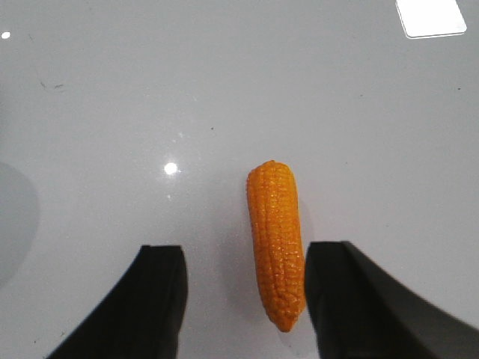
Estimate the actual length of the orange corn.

Approximately 13.6 centimetres.

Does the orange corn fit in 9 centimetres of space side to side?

Yep

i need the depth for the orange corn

About 28.0 centimetres from the camera.

